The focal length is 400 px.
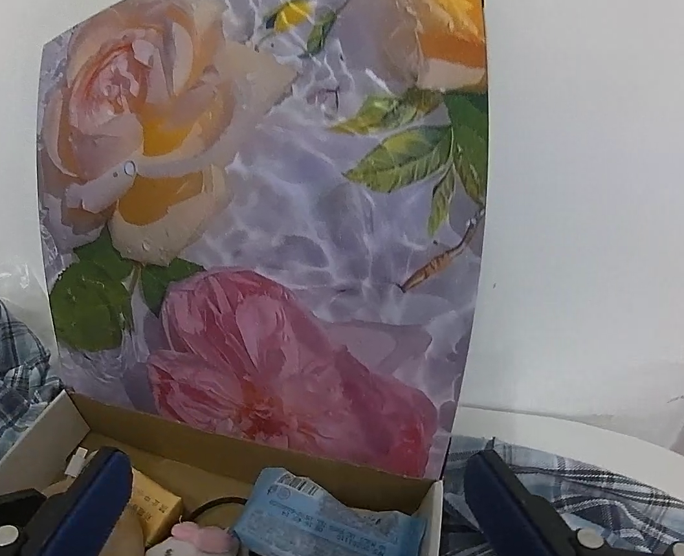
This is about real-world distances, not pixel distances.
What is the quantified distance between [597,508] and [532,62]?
22.9cm

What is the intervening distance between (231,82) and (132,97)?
67 millimetres

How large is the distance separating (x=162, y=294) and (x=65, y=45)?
0.202m

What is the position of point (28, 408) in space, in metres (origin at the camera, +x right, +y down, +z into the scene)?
(-0.237, 0.092, 0.221)

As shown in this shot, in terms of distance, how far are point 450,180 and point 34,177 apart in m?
0.334

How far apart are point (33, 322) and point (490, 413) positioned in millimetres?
422

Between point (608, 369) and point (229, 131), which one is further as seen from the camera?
point (608, 369)

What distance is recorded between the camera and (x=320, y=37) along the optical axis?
0.156 meters

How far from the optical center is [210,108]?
0.582 feet

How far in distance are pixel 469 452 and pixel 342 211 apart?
0.148 m

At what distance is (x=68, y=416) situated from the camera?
204 mm

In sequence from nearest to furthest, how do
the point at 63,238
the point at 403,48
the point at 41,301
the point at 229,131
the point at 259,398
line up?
1. the point at 403,48
2. the point at 229,131
3. the point at 259,398
4. the point at 63,238
5. the point at 41,301

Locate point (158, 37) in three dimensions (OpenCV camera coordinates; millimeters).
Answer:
(-96, -139, 176)

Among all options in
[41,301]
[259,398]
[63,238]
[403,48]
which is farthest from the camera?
[41,301]

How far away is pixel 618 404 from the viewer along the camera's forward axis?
0.766 ft

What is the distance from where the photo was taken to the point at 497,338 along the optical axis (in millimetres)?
240

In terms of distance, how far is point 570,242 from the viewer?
0.670 ft

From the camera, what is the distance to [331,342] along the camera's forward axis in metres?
0.185

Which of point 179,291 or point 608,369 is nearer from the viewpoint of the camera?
point 179,291

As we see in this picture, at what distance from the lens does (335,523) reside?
0.141 metres

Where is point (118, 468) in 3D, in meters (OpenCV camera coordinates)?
(-0.059, 0.049, 0.084)

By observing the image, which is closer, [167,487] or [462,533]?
[462,533]

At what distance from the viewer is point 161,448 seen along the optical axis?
0.201 m
